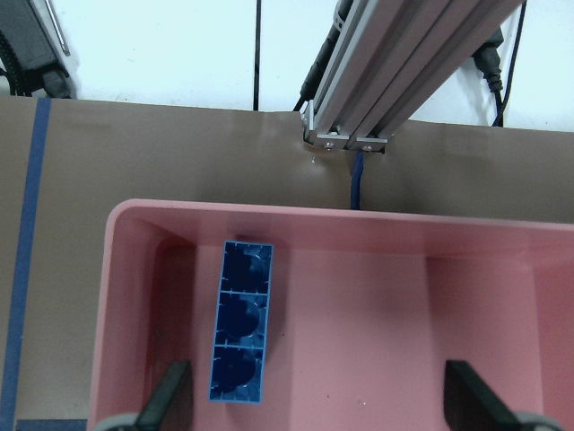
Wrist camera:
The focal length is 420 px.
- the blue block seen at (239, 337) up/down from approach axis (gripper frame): 3.0 centimetres down
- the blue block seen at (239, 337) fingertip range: 11.5 centimetres
